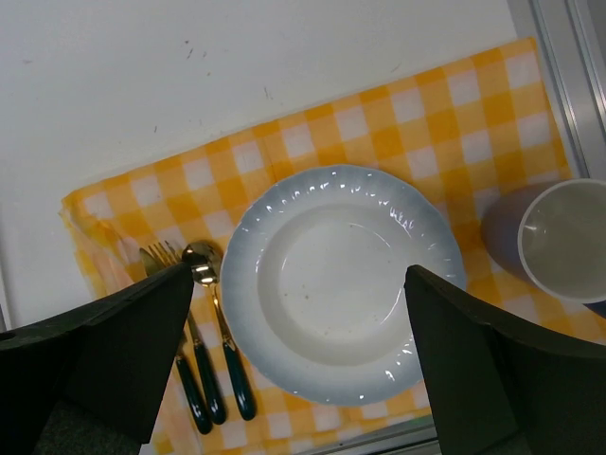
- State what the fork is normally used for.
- Picking up and eating food.
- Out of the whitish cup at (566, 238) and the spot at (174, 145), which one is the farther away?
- The spot at (174, 145)
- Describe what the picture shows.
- A gripper's two dark fingers are over a place setting with an empty white plate, a knife, a fork, a spoon and a cup on a yellow-and-white checked cloth.
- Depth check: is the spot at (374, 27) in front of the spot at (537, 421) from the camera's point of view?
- No
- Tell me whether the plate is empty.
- Yes, it's empty.
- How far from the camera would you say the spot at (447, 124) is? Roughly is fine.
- 325 mm
